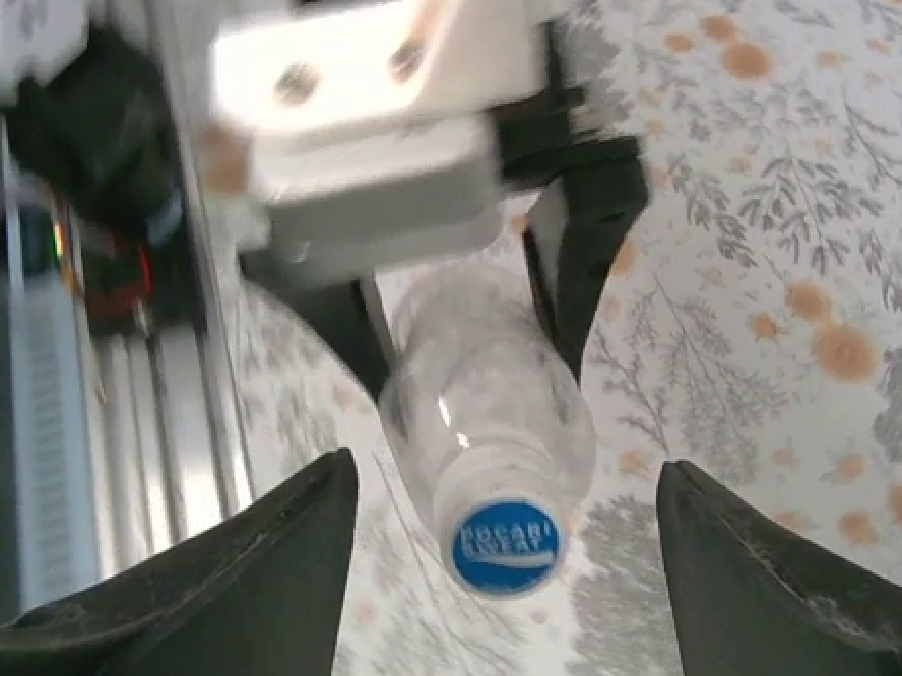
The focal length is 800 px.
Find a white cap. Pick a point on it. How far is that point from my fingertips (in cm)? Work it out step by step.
Where the fingertips would meet: pixel (506, 475), depth: about 14.9 cm
White cap: pixel (500, 516), depth: about 17.5 cm
Forward = object depth - fingertip depth = 17.5 - 14.9 = 2.6 cm
Right of the fingertips: about -0.2 cm
Down from the fingertips: about 1.2 cm
Distance = sqrt(forward^2 + right^2 + down^2) = sqrt(2.6^2 + (-0.2)^2 + 1.2^2) = 2.9 cm
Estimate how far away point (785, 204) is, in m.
0.570
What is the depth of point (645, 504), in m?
0.469
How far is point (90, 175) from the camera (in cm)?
43.9
